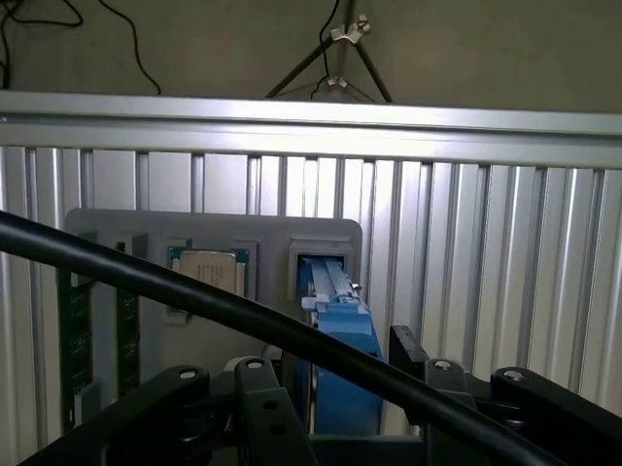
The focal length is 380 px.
Q: Measure how far point (439, 241) and the small square silver chip at (209, 272) are from each other. Report lengths in centimetres.
A: 16.1 cm
Q: How far off is point (606, 123) from the slatted aluminium desk at (486, 243) in centimetres?
A: 11.7 cm
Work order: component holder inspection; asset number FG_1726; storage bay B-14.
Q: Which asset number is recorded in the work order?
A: FG_1726
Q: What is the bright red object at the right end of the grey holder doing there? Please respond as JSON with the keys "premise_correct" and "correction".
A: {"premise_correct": false, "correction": "The object at the right end of the grey holder is blue, not red."}
Q: Which one is deeper in the image, point (41, 109) or point (524, 377)?
A: point (41, 109)
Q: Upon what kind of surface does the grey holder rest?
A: A ridged, silver metal surface
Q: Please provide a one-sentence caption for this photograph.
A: A black robotic gripper faces a grey holder containing computer components on a ridged metal surface.
